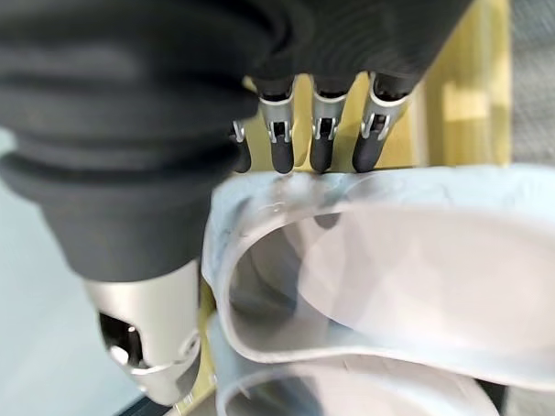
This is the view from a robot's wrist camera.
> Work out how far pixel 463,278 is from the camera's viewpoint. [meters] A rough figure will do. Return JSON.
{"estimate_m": 0.13}
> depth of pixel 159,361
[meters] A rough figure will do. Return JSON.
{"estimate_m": 0.06}
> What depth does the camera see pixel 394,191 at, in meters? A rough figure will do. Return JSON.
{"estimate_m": 0.12}
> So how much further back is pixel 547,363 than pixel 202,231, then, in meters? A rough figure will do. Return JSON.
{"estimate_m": 0.06}
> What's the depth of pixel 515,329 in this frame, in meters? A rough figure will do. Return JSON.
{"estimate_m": 0.12}
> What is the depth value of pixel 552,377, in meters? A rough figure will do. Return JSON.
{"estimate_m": 0.12}
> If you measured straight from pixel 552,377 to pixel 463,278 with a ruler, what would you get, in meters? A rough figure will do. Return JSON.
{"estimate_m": 0.05}
